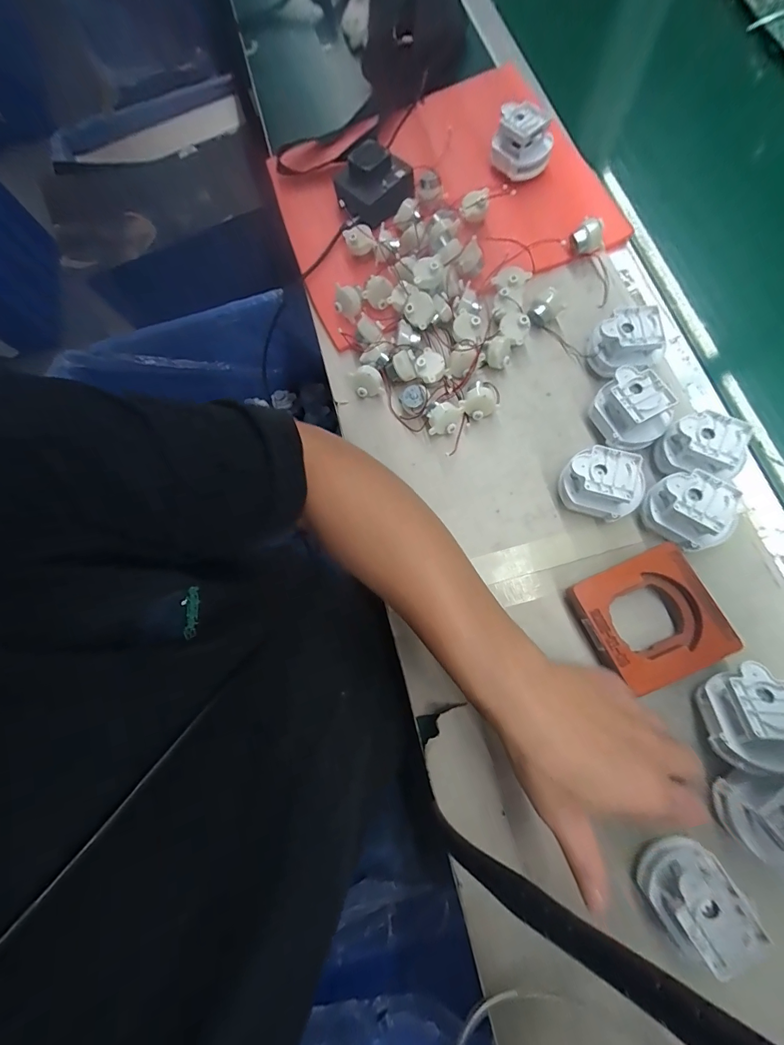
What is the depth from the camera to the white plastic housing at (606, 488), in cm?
37.1
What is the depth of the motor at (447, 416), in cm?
41.4
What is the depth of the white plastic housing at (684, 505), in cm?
35.4
